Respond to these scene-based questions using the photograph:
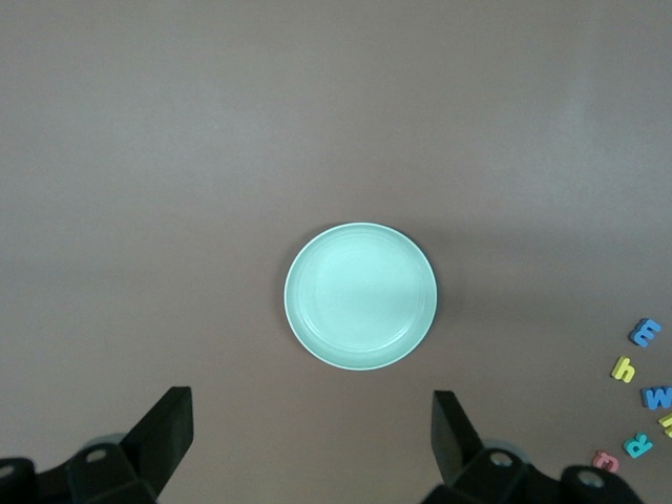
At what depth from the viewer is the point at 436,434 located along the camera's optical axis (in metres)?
0.144

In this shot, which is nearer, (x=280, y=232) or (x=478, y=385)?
(x=280, y=232)

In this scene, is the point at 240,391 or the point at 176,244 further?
the point at 240,391

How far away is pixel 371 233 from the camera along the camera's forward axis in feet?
1.754

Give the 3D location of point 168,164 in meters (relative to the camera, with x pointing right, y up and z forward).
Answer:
(-0.223, 0.121, 0.530)

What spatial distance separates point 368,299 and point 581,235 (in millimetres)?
301

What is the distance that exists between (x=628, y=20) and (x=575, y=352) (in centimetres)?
43.6

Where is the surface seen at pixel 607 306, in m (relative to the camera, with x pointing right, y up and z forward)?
(0.374, -0.069, 0.563)

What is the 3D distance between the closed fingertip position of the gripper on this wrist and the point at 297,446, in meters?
0.490

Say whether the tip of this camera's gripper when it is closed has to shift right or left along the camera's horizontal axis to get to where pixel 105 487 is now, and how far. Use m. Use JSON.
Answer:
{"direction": "left", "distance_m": 0.043}

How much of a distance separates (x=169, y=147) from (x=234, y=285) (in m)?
0.199

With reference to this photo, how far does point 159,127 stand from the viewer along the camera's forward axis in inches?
20.56

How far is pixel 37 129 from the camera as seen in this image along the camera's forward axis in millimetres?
521

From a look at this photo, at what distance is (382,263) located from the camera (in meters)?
0.548

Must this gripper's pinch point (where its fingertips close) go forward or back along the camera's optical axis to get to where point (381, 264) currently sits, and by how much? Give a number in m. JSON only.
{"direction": "forward", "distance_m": 0.384}

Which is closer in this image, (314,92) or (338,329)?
(314,92)

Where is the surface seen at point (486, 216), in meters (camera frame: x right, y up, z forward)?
(0.197, 0.053, 0.542)

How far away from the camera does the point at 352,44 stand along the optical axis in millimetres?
506

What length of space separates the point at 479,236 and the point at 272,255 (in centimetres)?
28.0

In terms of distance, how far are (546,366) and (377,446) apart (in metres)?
0.271

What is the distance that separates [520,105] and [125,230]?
1.785 feet

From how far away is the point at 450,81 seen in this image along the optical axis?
51.4cm

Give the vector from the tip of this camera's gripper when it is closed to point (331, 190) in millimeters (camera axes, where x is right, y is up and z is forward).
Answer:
(0, 149, 372)

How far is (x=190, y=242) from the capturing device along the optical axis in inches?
21.55

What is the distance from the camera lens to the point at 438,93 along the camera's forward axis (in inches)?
20.33
